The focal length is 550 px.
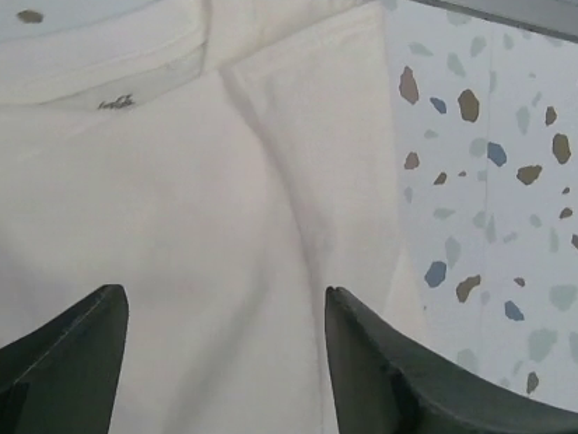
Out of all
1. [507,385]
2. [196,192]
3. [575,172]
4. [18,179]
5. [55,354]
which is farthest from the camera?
[575,172]

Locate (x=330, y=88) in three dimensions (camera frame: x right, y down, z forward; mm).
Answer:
(22, -67, 287)

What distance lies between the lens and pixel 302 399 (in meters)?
0.272

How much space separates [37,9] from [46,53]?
0.021 metres

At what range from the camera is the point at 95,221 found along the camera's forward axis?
24.1 cm

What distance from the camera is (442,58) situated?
1.033 feet

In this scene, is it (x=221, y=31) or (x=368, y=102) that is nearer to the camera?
(x=221, y=31)

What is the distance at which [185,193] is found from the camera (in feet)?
0.841

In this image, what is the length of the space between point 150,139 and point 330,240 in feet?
0.339

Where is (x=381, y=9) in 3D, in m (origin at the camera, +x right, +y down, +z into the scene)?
(0.051, -0.114, 0.301)

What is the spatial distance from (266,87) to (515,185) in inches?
6.34

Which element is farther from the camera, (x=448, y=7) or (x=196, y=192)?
(x=448, y=7)

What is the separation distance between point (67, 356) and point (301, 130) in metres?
0.202

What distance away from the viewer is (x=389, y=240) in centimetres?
29.5

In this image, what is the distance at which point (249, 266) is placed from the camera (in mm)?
266

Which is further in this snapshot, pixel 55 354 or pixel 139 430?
pixel 139 430

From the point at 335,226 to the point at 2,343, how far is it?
165mm

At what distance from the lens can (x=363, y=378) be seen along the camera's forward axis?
0.330 feet

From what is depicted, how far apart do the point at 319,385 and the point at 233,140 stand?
0.129 m

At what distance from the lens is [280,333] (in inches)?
10.63

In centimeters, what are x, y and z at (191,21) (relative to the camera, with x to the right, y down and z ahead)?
(-4.8, -9.5, 26.2)

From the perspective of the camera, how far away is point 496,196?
0.322 metres

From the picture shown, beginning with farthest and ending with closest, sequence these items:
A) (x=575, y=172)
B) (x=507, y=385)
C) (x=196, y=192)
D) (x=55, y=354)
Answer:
(x=575, y=172) > (x=507, y=385) > (x=196, y=192) > (x=55, y=354)
